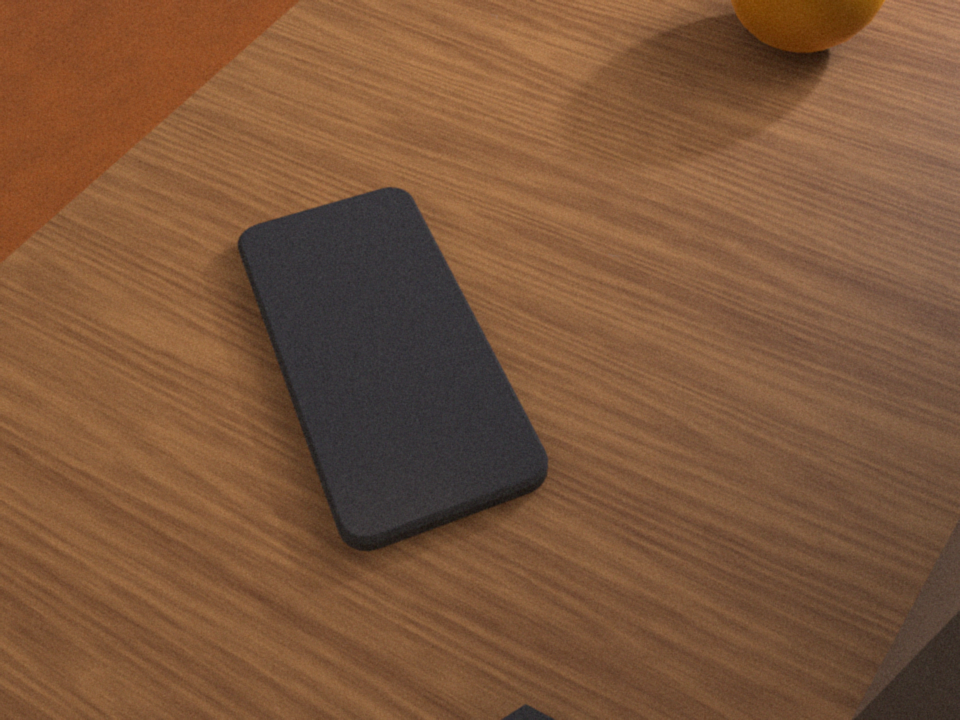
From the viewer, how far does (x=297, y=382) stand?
0.349 m

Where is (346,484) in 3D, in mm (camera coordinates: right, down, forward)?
(-44, 41, 324)

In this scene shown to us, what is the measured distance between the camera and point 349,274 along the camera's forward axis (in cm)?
38.0

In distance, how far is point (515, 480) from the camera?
1.064ft

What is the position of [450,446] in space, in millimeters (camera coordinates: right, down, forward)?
(-10, 29, 332)

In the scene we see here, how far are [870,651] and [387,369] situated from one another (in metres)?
0.182

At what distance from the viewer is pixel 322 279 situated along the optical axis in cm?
37.8

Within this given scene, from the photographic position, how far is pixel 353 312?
0.368 m

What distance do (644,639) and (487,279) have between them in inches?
6.08

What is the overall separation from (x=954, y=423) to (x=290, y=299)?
24.5 centimetres

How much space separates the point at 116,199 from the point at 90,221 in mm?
15

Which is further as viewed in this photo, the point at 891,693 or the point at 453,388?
the point at 453,388

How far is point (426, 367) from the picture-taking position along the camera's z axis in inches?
13.88

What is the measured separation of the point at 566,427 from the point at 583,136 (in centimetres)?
15.5

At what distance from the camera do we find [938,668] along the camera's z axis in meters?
0.236

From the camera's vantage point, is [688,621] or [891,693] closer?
[891,693]

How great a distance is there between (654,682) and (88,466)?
20.2 cm

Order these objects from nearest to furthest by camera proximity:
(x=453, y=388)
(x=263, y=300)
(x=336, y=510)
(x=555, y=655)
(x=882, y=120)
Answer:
(x=555, y=655)
(x=336, y=510)
(x=453, y=388)
(x=263, y=300)
(x=882, y=120)

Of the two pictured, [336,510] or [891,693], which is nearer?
[891,693]

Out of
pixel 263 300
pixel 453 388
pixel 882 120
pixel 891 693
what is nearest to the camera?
pixel 891 693

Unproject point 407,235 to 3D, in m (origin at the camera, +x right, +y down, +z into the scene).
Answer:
(-0.029, -0.050, 0.392)

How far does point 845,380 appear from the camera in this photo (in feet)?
1.171

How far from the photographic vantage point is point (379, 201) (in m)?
0.403
